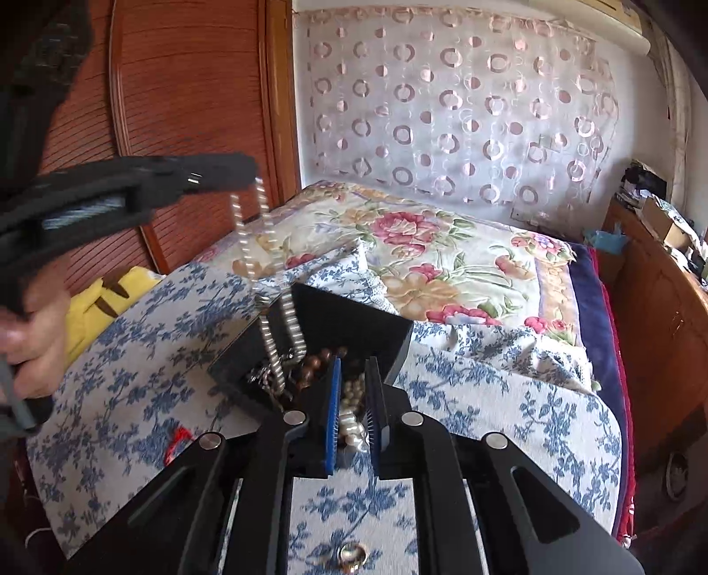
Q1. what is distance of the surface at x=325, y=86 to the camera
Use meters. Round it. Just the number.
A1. 1.61

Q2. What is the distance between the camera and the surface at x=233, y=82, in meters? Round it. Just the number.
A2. 0.77

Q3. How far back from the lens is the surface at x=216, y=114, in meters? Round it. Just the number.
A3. 0.78

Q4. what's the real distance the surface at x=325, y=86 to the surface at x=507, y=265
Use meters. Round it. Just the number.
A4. 1.84

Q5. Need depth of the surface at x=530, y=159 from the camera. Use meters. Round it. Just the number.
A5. 1.35

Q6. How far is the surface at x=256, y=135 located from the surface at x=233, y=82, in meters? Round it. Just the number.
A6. 0.29

